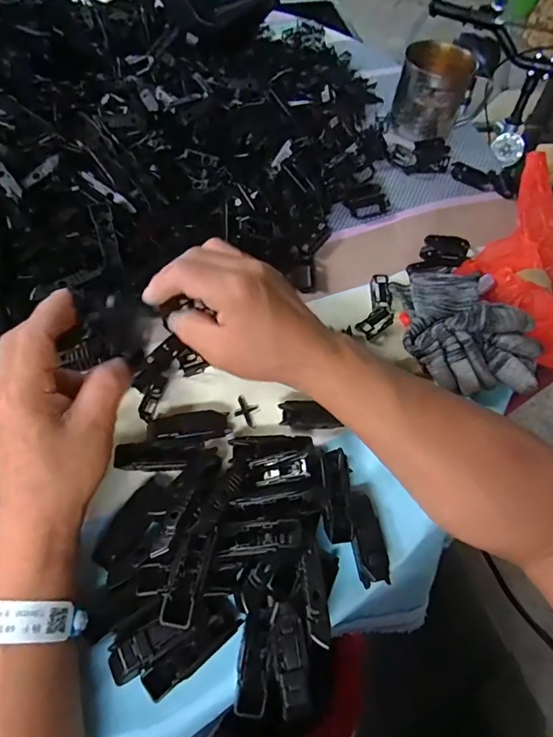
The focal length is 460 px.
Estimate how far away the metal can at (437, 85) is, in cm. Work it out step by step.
Endpoints: (440, 41), (414, 142)
Actual size ≈ 13.8 cm
Apparent size = √((440 − 414)² + (142 − 41)²) = 104 px
Distance = focal length × actual size / apparent size = 460 × 13.8 / 104 = 61.0 cm
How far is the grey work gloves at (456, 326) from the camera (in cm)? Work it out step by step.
Endpoints: (403, 345), (540, 345)
Actual size ≈ 12.3 cm
Apparent size = 540 − 403 = 137 px
Distance = focal length × actual size / apparent size = 460 × 12.3 / 137 = 41.3 cm
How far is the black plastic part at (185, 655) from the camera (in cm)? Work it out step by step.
Endpoints: (148, 693), (236, 611)
Actual size ≈ 7.8 cm
Apparent size = √((236 − 148)² + (693 − 611)²) = 120 px
Distance = focal length × actual size / apparent size = 460 × 7.8 / 120 = 29.9 cm
